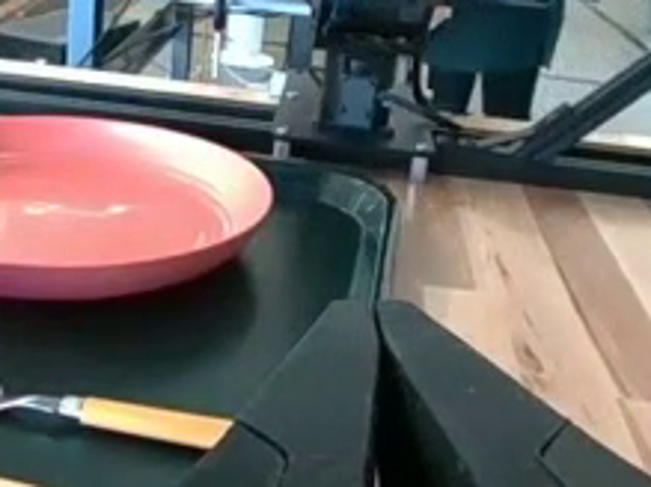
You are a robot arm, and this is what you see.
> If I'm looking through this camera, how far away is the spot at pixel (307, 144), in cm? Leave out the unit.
76.2
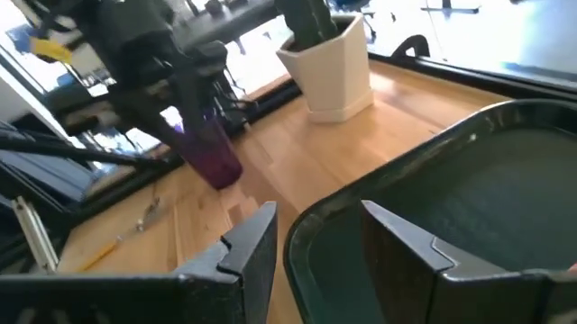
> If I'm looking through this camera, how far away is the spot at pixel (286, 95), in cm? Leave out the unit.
64.8
